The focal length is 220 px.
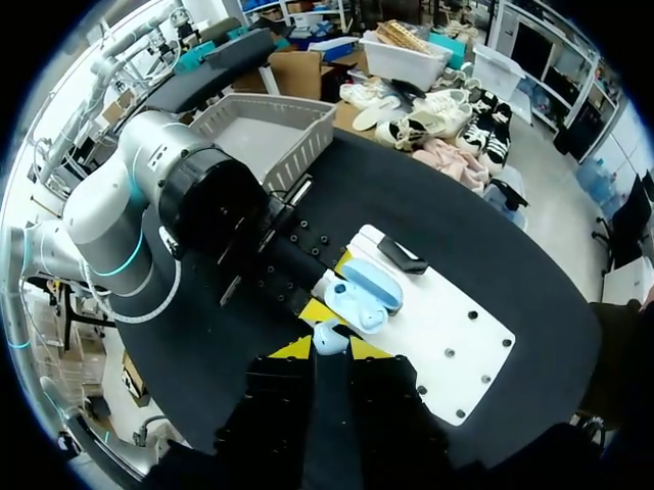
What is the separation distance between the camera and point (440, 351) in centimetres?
23.7

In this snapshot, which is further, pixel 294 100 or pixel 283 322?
pixel 294 100

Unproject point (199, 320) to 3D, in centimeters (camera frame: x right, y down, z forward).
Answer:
(-21.9, 10.6, 30.0)

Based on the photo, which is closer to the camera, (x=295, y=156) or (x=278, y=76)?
(x=295, y=156)

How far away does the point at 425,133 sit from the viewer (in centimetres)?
56.1

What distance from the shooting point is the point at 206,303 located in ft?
1.008

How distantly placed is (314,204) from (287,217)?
17.8 cm

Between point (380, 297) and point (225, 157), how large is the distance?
138mm

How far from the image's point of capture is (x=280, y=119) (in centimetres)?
40.3

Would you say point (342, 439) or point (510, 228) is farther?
point (510, 228)

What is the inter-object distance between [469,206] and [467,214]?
18 mm

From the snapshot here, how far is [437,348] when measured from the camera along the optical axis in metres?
0.239

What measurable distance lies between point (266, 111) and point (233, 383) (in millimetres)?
544

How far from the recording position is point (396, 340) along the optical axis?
9.89 inches

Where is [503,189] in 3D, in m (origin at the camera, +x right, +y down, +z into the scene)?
(0.973, -0.381, 0.893)

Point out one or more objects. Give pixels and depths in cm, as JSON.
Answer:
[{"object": "open case", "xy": [359, 293], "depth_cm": 15.0}]

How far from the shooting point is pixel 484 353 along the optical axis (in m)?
0.224

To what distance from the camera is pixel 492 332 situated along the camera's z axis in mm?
231
